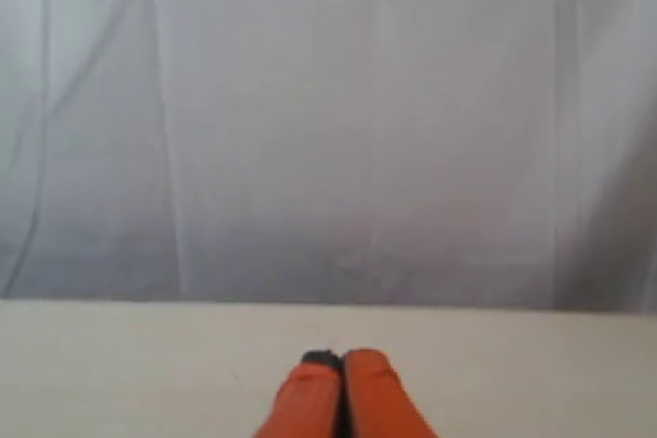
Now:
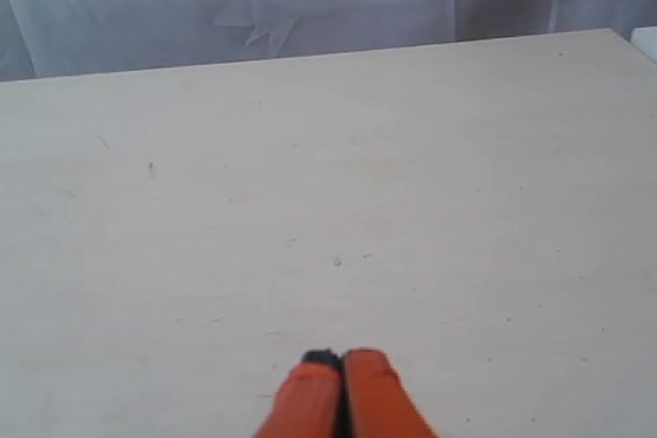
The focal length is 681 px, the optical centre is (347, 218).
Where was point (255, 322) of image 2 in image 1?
out of view
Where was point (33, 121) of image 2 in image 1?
[179, 345]
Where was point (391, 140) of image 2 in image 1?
[488, 413]
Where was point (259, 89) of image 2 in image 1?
[371, 339]
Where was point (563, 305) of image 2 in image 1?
out of view
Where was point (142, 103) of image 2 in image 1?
[269, 339]
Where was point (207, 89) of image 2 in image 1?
[326, 332]
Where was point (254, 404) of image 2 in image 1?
out of view
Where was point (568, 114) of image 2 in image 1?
out of view
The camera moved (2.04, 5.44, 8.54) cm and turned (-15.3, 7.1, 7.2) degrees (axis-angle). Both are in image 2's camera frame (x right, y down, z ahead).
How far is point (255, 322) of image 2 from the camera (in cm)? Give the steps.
Match in image 1: out of view, so can't triangulate
Estimated depth ≈ 37.5 cm
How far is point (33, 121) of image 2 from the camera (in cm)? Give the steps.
Match in image 1: (179, 345)
Lens distortion: small
Without the rotation = (179, 345) rotated by (15.3, -7.1, -7.2) degrees = (96, 189)
Parallax in y = 189 − 121 = 68 px
Pixels from centre = 189 − 218 = -29 px
Depth = (focal length × move down − pixels from centre × move ahead) ÷ parallax = (681 × 5.44 − (-29) × 8.54) ÷ 68 = (3704.64 − (-247.66)) ÷ 68 = 3952.3 ÷ 68 = 58.1 cm
